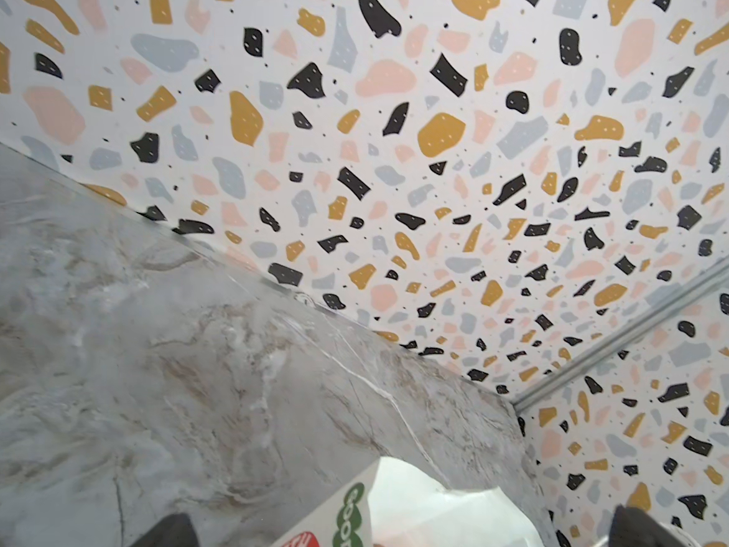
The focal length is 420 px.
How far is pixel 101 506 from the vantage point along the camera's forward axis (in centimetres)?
36.9

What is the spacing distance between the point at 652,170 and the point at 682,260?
0.781 feet

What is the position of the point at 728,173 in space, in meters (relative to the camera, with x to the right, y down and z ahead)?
(0.599, -0.154, 0.637)

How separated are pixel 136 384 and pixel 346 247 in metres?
0.346

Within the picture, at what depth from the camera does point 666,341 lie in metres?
0.802

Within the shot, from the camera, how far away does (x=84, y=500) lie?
36.5 centimetres

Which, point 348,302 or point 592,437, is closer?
point 348,302

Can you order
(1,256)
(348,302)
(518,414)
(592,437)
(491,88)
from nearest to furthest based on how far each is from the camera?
(1,256)
(491,88)
(348,302)
(592,437)
(518,414)

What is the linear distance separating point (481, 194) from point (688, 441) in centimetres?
59.5

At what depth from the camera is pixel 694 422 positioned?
71.4 centimetres

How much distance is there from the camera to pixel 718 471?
659 mm

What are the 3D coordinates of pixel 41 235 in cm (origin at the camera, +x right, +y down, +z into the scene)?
(-34.5, -3.7, 49.2)

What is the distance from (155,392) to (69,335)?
0.095 m

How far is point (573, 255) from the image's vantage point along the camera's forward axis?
2.397ft

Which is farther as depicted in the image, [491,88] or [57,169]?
[57,169]

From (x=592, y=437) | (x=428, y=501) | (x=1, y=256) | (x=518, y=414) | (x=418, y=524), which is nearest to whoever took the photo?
(x=428, y=501)

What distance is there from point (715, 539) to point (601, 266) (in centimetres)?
47.4

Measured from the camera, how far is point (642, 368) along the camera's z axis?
81.8 centimetres

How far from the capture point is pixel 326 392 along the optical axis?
60.8cm

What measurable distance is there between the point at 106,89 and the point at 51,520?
41.7 centimetres

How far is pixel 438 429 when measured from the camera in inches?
28.34

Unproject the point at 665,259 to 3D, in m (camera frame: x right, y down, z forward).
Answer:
(0.579, -0.025, 0.746)

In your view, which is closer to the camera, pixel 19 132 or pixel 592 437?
pixel 19 132
